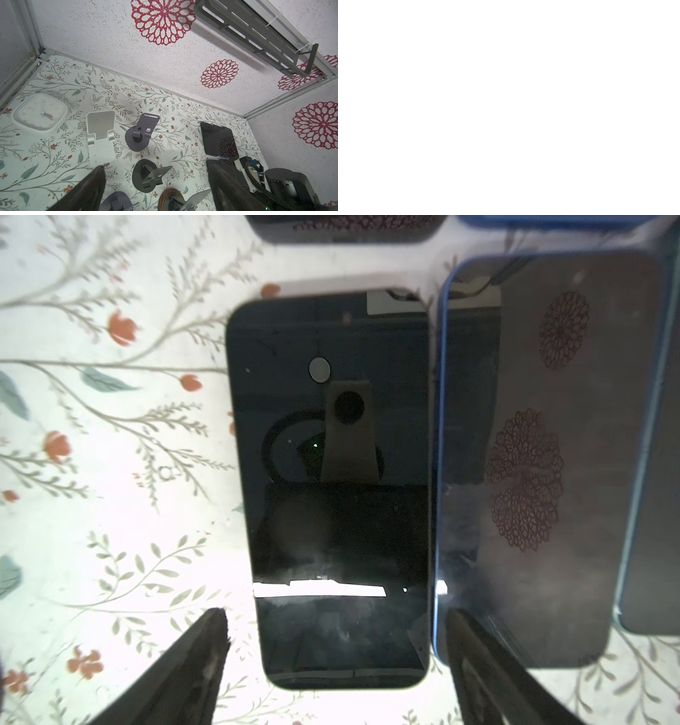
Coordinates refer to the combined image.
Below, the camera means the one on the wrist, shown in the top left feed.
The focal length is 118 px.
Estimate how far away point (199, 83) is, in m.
0.620
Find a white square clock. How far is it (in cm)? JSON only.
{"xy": [39, 111], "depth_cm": 29.3}
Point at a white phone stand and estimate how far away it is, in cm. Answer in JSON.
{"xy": [100, 135], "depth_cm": 30.8}
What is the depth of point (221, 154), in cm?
51.9
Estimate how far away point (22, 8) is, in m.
0.336
